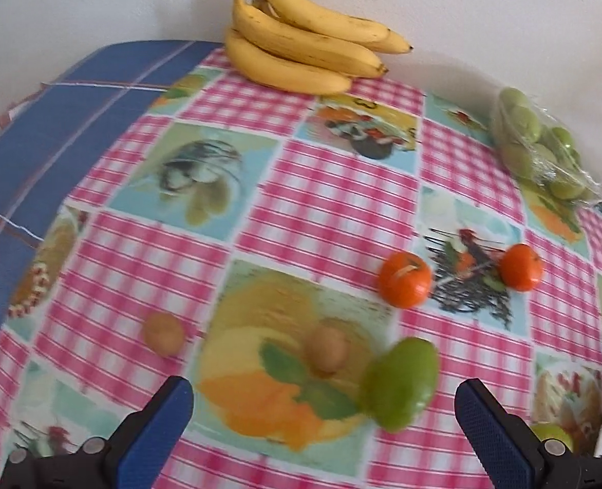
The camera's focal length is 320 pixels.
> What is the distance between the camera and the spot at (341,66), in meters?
0.300 meters
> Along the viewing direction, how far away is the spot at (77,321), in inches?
6.9 inches
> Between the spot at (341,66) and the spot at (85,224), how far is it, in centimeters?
28.9 centimeters
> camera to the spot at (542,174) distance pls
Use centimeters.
27.9 centimeters
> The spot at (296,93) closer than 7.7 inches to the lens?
No
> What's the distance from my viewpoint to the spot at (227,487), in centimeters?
13.5 centimeters
